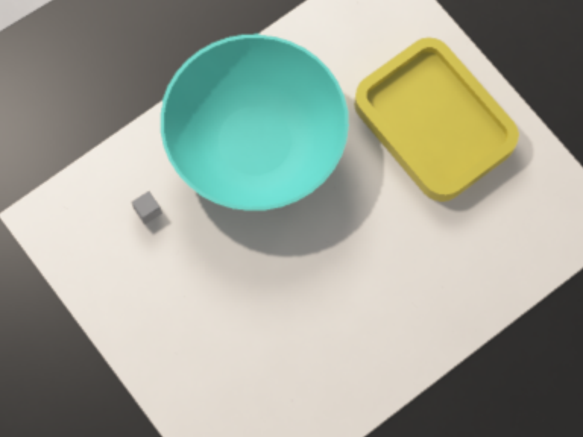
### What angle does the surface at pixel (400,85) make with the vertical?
90 deg

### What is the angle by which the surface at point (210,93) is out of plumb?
47 deg

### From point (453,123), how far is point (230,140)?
7 inches

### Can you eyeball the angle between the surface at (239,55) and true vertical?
29 deg

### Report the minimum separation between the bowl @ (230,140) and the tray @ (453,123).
1 inch

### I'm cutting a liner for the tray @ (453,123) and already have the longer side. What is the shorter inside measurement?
3 inches

